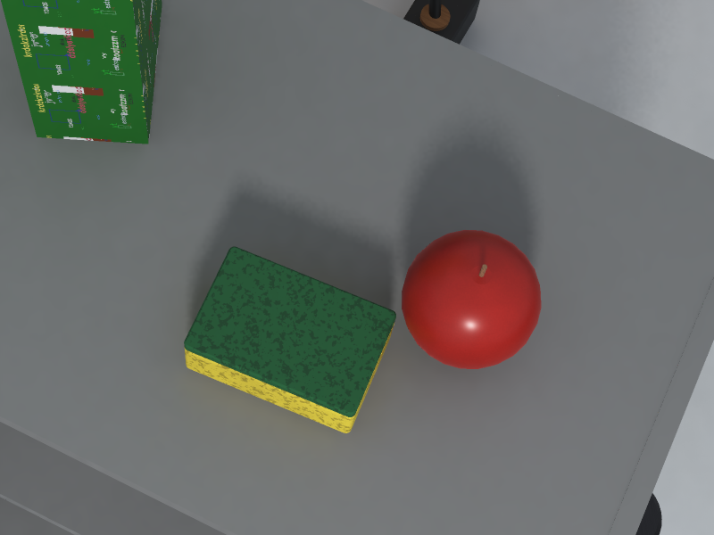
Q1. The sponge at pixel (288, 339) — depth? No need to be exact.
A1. Approximately 28 inches.

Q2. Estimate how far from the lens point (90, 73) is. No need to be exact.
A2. Approximately 28 inches.

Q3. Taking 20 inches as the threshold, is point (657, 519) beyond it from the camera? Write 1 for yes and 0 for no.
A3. 1

